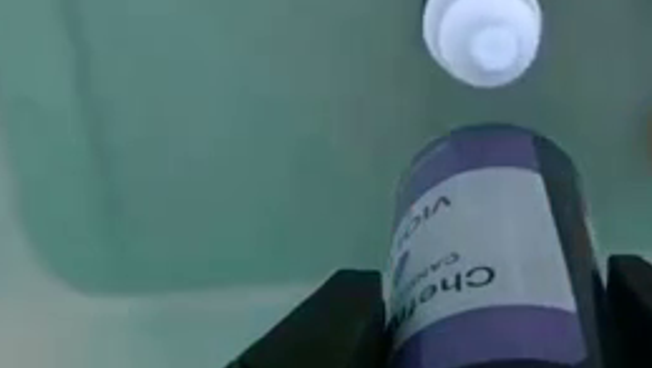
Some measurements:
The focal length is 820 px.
[INFO] the spot at <81, 361> camera distance: 185 millimeters.
[INFO] the spot at <441, 250> camera distance: 97 millimeters.
[INFO] the purple food coloring bottle at <487, 278> camera distance: 88 millimeters.
[INFO] the spot at <494, 144> camera distance: 115 millimeters.
